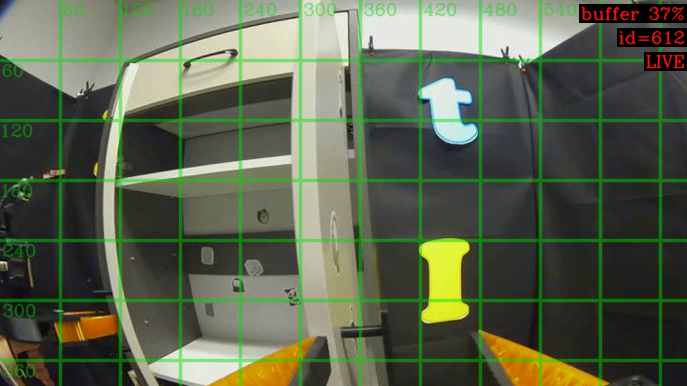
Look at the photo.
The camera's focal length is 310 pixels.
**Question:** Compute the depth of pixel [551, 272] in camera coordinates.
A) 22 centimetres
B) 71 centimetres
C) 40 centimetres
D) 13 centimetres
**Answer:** B

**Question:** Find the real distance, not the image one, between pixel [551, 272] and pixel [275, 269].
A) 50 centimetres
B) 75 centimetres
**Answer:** B

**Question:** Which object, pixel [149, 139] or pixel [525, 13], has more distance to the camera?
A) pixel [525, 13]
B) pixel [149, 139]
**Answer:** A

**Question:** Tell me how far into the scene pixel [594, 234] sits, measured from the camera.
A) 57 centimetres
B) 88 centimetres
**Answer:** A

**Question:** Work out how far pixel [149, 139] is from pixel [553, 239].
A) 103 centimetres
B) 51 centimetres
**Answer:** A

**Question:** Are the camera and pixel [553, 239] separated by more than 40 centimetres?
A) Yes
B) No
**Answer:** A

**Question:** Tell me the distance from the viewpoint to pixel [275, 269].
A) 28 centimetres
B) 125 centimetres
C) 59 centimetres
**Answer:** C

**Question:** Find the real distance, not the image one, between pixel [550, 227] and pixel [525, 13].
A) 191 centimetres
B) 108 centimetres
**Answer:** B

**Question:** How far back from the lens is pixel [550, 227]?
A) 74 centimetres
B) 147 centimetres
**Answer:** A

